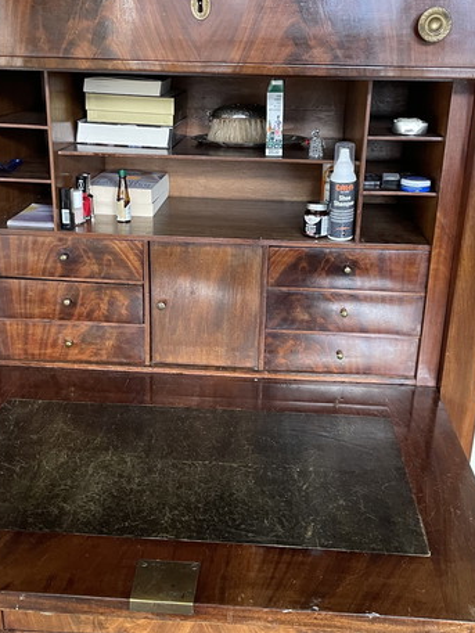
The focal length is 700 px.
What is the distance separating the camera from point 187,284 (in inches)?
53.0

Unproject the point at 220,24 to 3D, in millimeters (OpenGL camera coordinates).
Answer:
(-26, 450, -1082)

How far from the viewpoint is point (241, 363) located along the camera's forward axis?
4.56 ft

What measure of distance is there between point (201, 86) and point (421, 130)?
49 cm

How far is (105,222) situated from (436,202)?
0.63 metres

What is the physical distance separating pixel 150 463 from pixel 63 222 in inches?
19.7

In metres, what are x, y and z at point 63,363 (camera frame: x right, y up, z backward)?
(-0.35, -0.10, -1.42)

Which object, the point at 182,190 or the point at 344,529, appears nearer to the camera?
the point at 344,529

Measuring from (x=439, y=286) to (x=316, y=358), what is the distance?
268 millimetres

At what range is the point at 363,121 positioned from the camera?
48.2 inches

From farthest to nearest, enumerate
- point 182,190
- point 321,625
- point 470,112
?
1. point 182,190
2. point 470,112
3. point 321,625

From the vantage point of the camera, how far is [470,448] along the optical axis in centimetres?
140

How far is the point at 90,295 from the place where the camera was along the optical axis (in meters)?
1.37

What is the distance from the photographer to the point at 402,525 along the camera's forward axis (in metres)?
1.01

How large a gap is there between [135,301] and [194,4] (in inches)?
21.7

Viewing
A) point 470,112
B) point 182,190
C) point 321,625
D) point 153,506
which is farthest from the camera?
point 182,190

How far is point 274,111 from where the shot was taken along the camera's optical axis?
1.31 meters

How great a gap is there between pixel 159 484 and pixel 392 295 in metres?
0.57

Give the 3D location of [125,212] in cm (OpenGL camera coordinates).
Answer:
(-22, 20, -138)

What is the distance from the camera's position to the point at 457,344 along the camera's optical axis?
1.33m

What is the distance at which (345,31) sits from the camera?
42.4 inches

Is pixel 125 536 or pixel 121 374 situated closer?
pixel 125 536

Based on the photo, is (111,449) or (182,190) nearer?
(111,449)
